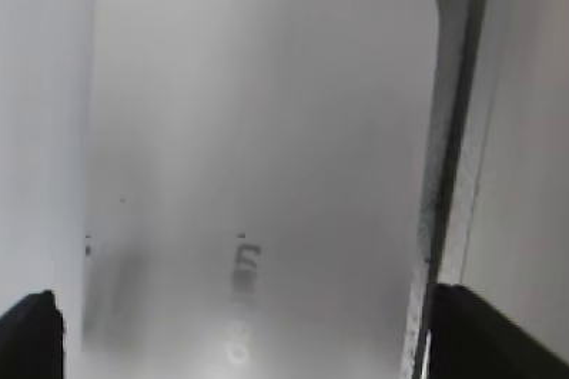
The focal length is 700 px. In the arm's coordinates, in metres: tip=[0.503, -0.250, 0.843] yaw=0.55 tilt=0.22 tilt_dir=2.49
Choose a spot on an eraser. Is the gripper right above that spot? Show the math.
Eraser: at (260, 231)
Going straight down, the gripper lands at: (246, 301)
Error right in the picture ≈ 0.003 m
Error up in the picture ≈ 0.014 m
Picture right, in the arm's axes = (cos(yaw), sin(yaw)) = (cos(0.55), sin(0.55)) = (0.853, 0.523)
Picture up, in the arm's axes = (-sin(yaw), cos(yaw)) = (-0.523, 0.853)
Move = error right * picture right + error up * picture up = 0.003 * (0.853, 0.523) + 0.014 * (-0.523, 0.853) = (-0.005, 0.014) m
Goal = tip + move = (0.503, -0.250) + (-0.005, 0.014) = (0.498, -0.236) m
Length of the move = sqrt((-0.005)^2 + 0.014^2) = 0.015 m
Lined up (within 0.02 m)? 0.015 < 0.02, so yes
